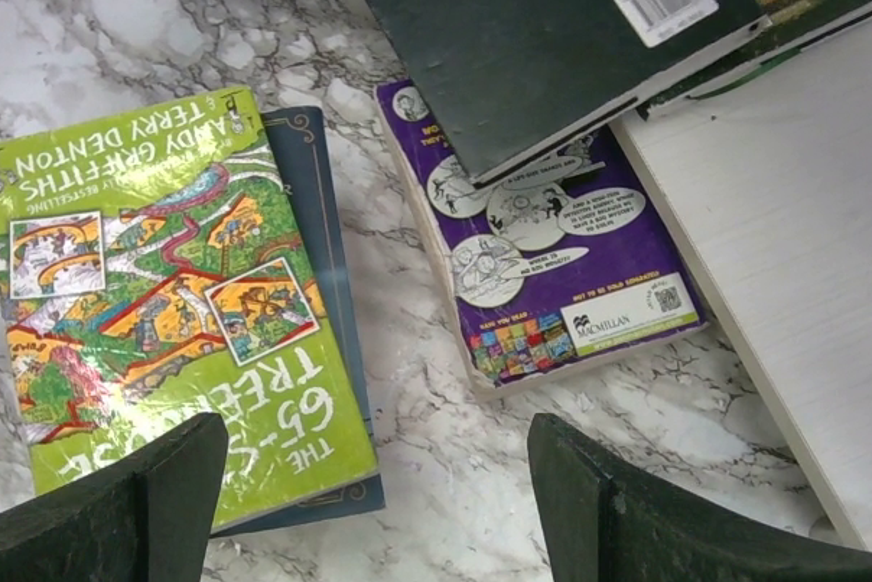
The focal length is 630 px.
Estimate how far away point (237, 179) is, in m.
0.29
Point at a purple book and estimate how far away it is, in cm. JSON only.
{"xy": [552, 250], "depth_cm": 34.5}
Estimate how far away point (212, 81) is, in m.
0.43
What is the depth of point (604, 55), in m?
0.29
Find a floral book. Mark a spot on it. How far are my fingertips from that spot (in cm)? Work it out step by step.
Where the fingertips would meet: at (372, 425), depth ≈ 14.9 cm
Floral book: at (169, 328), depth ≈ 26.7 cm
Forward = object depth − fingertip depth = 26.7 − 14.9 = 11.8 cm
Right of the fingertips ≈ -9.2 cm
Down from the fingertips ≈ -2.7 cm
Distance = √(forward² + right² + down²) = √(11.8² + (-9.2)² + (-2.7)²) = 15.2 cm
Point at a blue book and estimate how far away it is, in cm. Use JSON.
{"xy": [292, 123], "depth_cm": 32.5}
